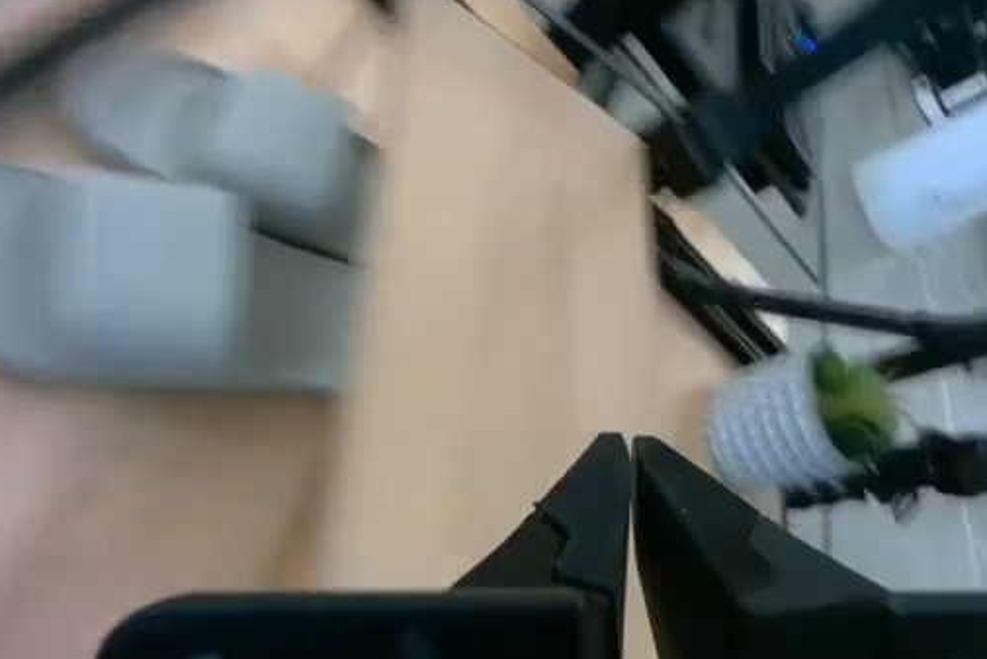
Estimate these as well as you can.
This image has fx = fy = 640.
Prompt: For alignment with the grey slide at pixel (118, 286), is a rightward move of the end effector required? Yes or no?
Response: No.

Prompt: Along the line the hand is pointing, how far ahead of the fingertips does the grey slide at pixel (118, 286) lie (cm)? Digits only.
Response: 18.8

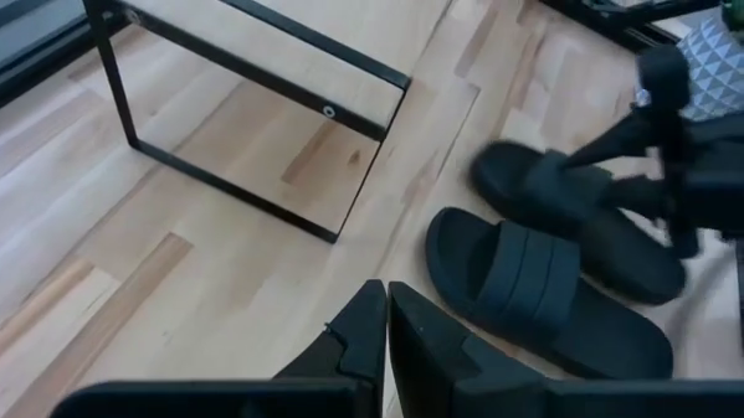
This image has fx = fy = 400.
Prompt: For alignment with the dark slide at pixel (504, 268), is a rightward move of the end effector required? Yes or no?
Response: Yes.

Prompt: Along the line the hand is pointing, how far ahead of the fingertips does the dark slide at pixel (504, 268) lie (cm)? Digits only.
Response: 20.7

